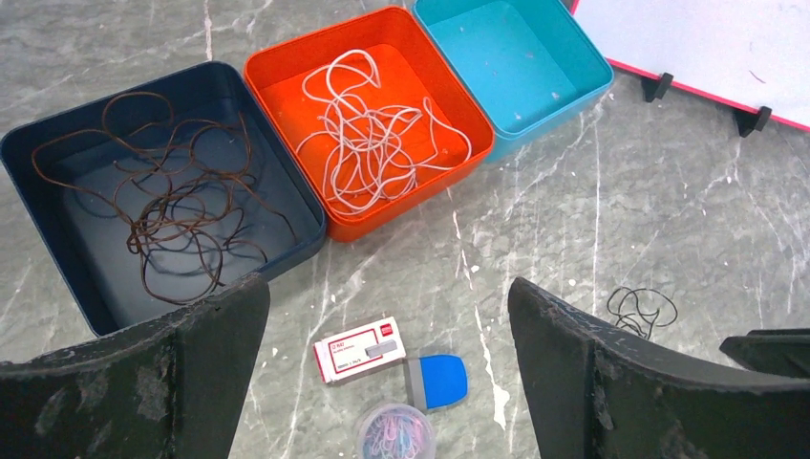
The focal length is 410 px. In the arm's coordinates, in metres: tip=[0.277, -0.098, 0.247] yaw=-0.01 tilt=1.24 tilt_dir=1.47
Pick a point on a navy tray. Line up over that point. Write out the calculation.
Navy tray: at (82, 231)
Going straight down, the gripper lands at: (331, 335)
Offset right in the picture ≈ -0.212 m
Offset up in the picture ≈ 0.078 m
Picture right, in the arm's axes = (cos(yaw), sin(yaw)) = (cos(-0.01), sin(-0.01)) = (1.000, -0.010)
Picture up, in the arm's axes = (-sin(yaw), cos(yaw)) = (0.010, 1.000)
Move = offset right × picture right + offset up × picture up = -0.212 × (1.000, -0.010) + 0.078 × (0.010, 1.000) = (-0.211, 0.080) m
Target = tip + move = (0.277, -0.098) + (-0.211, 0.080) = (0.066, -0.018) m
Length of the move = √((-0.211)² + 0.080²) = 0.226 m
Lined up before the move (within 0.02 m)? 0.226 ≥ 0.02, so no
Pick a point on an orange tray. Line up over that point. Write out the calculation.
Orange tray: at (383, 32)
Going straight down, the gripper lands at: (331, 335)
Offset right in the picture ≈ 0.033 m
Offset up in the picture ≈ 0.321 m
Picture right, in the arm's axes = (cos(yaw), sin(yaw)) = (cos(-0.01), sin(-0.01)) = (1.000, -0.010)
Picture up, in the arm's axes = (-sin(yaw), cos(yaw)) = (0.010, 1.000)
Move = offset right × picture right + offset up × picture up = 0.033 × (1.000, -0.010) + 0.321 × (0.010, 1.000) = (0.036, 0.321) m
Target = tip + move = (0.277, -0.098) + (0.036, 0.321) = (0.313, 0.223) m
Length of the move = √(0.036² + 0.321²) = 0.323 m
Lined up before the move (within 0.02 m)? 0.323 ≥ 0.02, so no
